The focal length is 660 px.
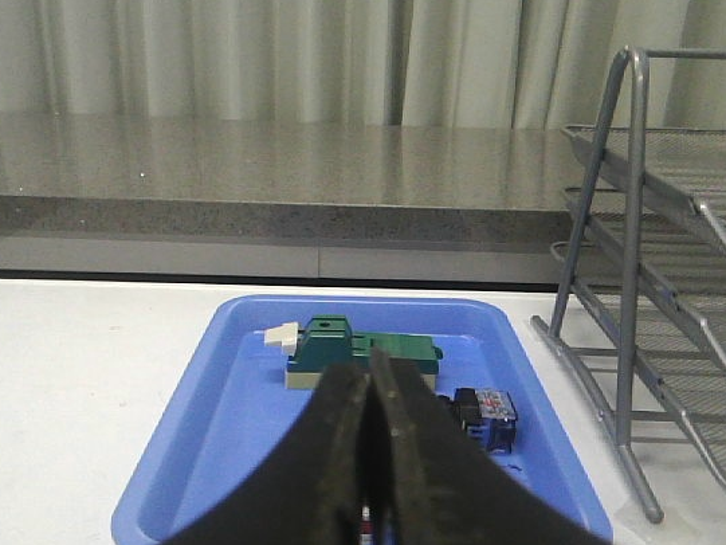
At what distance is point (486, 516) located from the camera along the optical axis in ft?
0.23

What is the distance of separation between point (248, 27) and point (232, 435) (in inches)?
34.59

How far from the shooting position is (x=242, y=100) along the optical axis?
117.8 centimetres

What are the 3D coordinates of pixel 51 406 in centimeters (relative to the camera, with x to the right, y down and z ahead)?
(-23.1, 9.9, 49.6)

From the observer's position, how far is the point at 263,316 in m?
0.61

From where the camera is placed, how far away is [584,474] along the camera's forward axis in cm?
39.2

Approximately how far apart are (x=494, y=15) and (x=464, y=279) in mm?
598

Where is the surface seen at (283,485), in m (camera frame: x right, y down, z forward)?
(-0.009, 0.025, 0.078)

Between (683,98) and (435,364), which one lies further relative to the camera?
(683,98)

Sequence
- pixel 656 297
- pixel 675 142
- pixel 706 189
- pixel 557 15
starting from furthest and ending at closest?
pixel 557 15
pixel 675 142
pixel 706 189
pixel 656 297

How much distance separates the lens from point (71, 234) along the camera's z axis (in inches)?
27.79

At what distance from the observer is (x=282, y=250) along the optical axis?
71.8cm

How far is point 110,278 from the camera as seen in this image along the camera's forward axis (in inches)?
28.76

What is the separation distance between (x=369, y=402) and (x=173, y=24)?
1.19 meters

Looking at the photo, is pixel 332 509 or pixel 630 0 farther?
pixel 630 0

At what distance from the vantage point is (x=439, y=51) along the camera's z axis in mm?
1159

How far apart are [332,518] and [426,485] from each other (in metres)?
0.01

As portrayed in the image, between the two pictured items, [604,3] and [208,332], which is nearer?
[208,332]

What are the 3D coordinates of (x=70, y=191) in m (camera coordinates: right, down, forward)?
(-0.312, -0.087, 0.706)

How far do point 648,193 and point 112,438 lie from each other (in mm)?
396

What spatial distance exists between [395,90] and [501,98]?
19.1 cm

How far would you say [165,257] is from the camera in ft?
2.37

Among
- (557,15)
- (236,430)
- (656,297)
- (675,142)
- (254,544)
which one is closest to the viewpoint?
(254,544)
